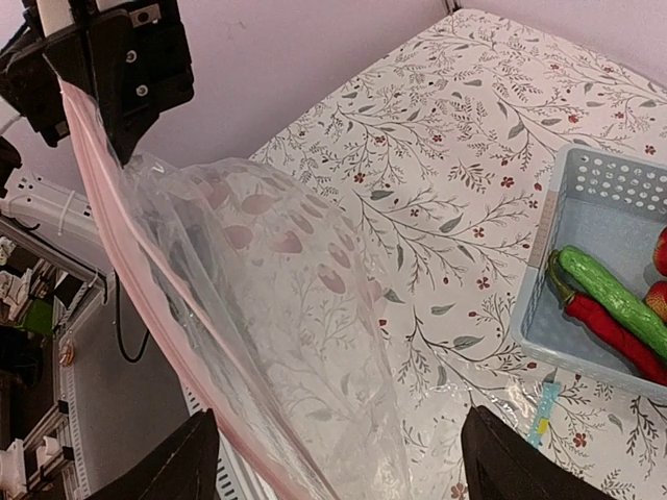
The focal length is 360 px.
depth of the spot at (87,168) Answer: 0.092 m.
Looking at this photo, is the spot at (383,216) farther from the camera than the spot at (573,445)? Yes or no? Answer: Yes.
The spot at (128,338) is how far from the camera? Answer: 0.569 m.
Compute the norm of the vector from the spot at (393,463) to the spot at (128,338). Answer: 0.515 m.
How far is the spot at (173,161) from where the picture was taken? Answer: 0.632 m.
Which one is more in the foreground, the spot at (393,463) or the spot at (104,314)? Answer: The spot at (393,463).
